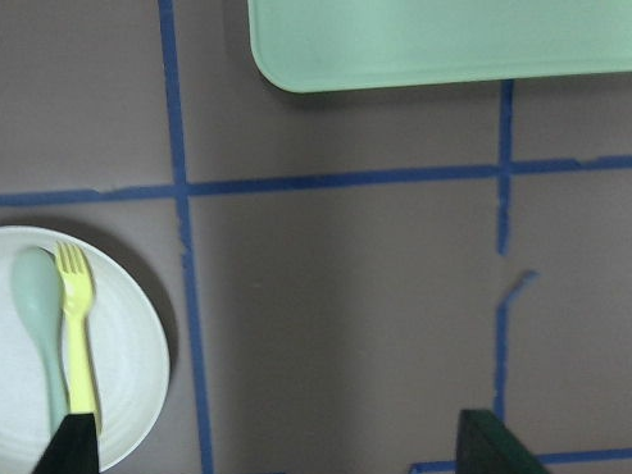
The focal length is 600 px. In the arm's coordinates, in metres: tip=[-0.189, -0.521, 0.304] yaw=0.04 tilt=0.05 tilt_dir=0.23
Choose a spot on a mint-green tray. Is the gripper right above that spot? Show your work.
Mint-green tray: pixel (331, 30)
Spot straight below the gripper: (235, 249)
Error right in the picture ≈ 0.069 m
Error up in the picture ≈ 0.153 m
Picture right, in the arm's axes = (cos(yaw), sin(yaw)) = (cos(0.04), sin(0.04)) = (0.999, 0.040)
Picture up, in the arm's axes = (-sin(yaw), cos(yaw)) = (-0.040, 0.999)
Move = error right × picture right + error up × picture up = 0.069 × (0.999, 0.040) + 0.153 × (-0.040, 0.999) = (0.063, 0.156) m
Goal = tip + move = (-0.189, -0.521) + (0.063, 0.156) = (-0.126, -0.365) m
Distance to move = √(0.063² + 0.156²) = 0.168 m
Lined up (within 0.02 m)? 0.168 ≥ 0.02, so no
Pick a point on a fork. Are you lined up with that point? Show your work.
Fork: pixel (72, 264)
Spot straight below the gripper: (235, 249)
Error right in the picture ≈ -0.119 m
Error up in the picture ≈ -0.007 m
Picture right, in the arm's axes = (cos(yaw), sin(yaw)) = (cos(0.04), sin(0.04)) = (0.999, 0.040)
Picture up, in the arm's axes = (-sin(yaw), cos(yaw)) = (-0.040, 0.999)
Move = error right × picture right + error up × picture up = -0.119 × (0.999, 0.040) + (-0.007) × (-0.040, 0.999) = (-0.119, -0.012) m
Goal = tip + move = (-0.189, -0.521) + (-0.119, -0.012) = (-0.308, -0.533) m
Distance to move = √((-0.119)² + (-0.012)²) = 0.120 m
Lined up (within 0.02 m)? 0.120 ≥ 0.02, so no
